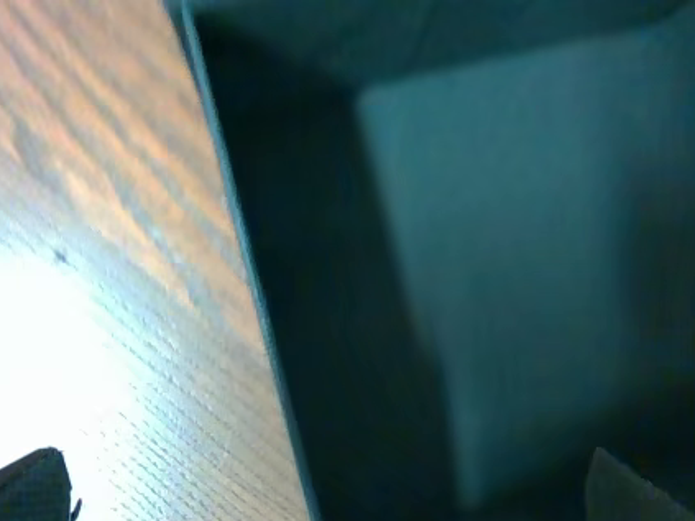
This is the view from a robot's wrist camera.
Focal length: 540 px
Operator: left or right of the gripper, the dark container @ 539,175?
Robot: right
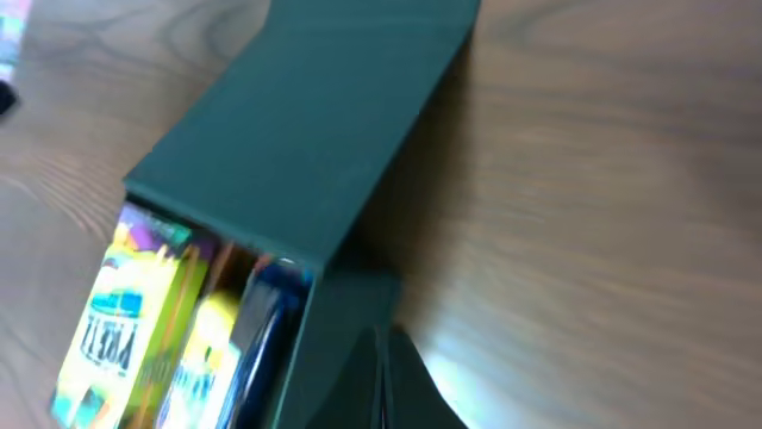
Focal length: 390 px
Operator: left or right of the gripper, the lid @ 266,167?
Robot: left
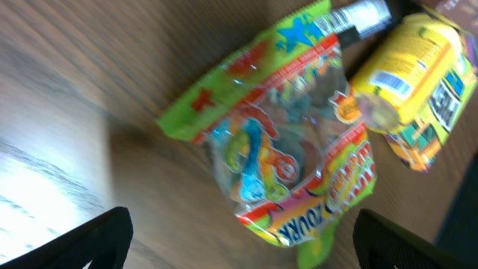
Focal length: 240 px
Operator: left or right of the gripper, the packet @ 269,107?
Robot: right
